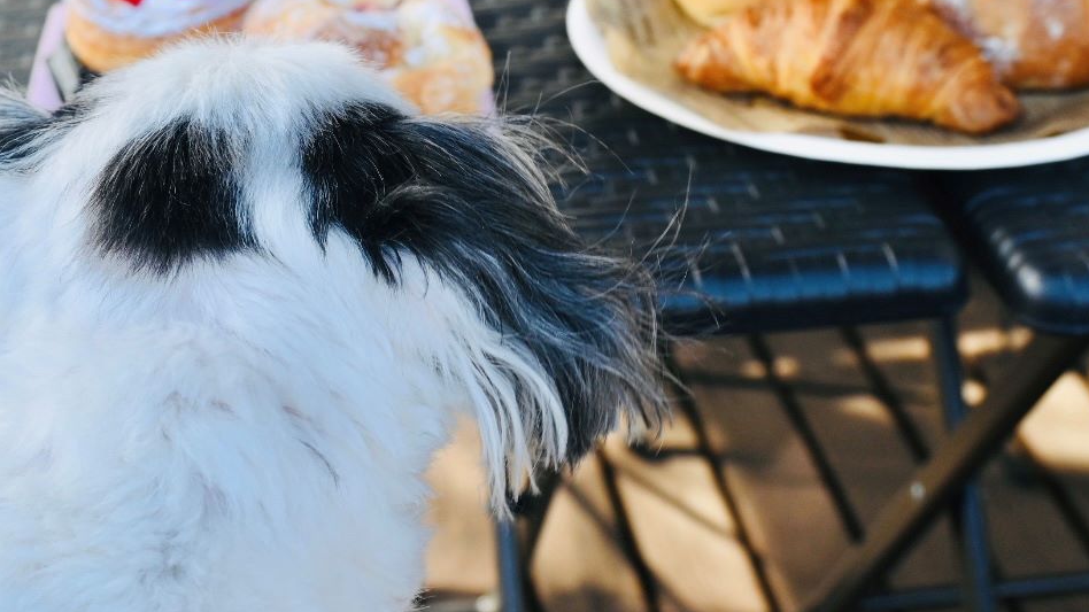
- What's the z-distance of the pink paper wrapper from the camera? Use meters.
- 0.939 m
- What's the depth of the croissant in this frame? Use meters.
- 0.843 m
- Work out which of the brown paper liner and pixel (488, 202) is closer to the camera.
- Pixel (488, 202)
- Could you work out the distance between pixel (954, 10) and the brown paper liner @ (663, 30)? Use meters.
- 0.117 m
- How far away from the viewer does the white paper plate @ (920, 159) sit? Use meters.
- 0.821 m
- What is the depth value of pixel (448, 61)? Use meters.
- 0.819 m
